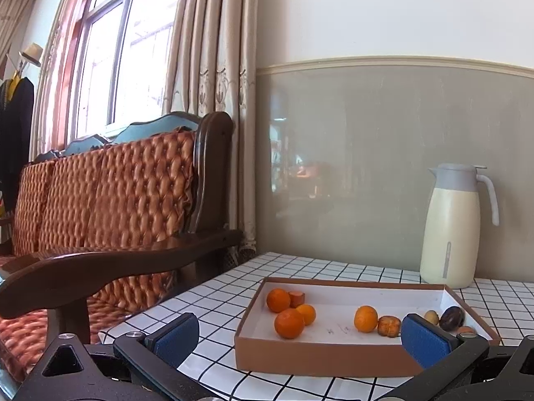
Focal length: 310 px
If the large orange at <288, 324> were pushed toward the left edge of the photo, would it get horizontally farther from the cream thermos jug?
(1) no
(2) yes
2
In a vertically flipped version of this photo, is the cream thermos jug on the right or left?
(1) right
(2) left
1
